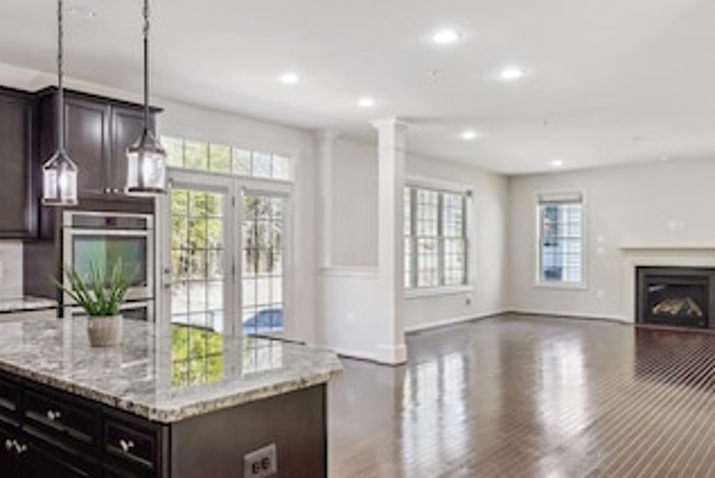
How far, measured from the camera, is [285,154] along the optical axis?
7.10m

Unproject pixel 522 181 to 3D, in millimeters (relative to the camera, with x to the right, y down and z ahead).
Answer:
(3123, -1104, 11901)

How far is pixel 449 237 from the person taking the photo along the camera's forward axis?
10317mm

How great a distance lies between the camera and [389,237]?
266 inches

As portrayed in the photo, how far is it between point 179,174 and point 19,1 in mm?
2574

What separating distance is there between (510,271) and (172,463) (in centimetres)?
1101

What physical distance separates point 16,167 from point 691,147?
28.4 feet

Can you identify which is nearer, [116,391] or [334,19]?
[116,391]

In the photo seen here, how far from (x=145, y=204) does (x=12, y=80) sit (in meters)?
1.43

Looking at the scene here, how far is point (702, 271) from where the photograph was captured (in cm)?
991

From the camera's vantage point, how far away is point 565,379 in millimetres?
6043

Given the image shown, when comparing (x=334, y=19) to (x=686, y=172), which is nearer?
(x=334, y=19)

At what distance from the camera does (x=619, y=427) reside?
14.7 ft

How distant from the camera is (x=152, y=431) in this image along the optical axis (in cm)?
151

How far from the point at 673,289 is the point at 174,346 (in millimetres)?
9802

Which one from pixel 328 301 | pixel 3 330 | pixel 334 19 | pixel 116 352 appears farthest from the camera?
pixel 328 301

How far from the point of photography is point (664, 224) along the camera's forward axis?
10.4 meters

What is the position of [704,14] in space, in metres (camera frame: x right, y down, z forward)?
(2.10, -1.37, 3.87)

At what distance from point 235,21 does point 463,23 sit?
1.45 metres

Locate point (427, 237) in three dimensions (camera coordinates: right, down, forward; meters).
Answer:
(1.07, -0.01, 9.73)

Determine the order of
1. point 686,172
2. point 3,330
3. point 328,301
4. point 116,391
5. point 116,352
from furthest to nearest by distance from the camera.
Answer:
1. point 686,172
2. point 328,301
3. point 3,330
4. point 116,352
5. point 116,391

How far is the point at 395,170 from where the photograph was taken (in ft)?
22.2

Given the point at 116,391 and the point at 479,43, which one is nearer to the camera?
the point at 116,391
